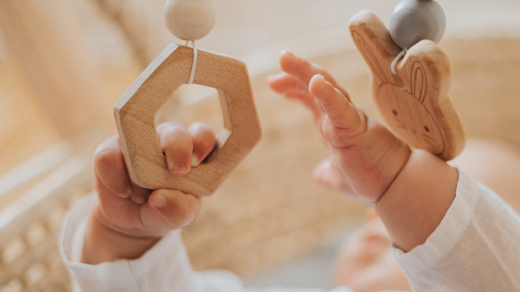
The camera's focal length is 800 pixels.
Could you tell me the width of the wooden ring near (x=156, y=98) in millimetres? 68
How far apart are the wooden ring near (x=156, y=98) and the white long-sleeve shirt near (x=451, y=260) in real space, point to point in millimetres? 144
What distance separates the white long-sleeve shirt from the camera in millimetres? 345
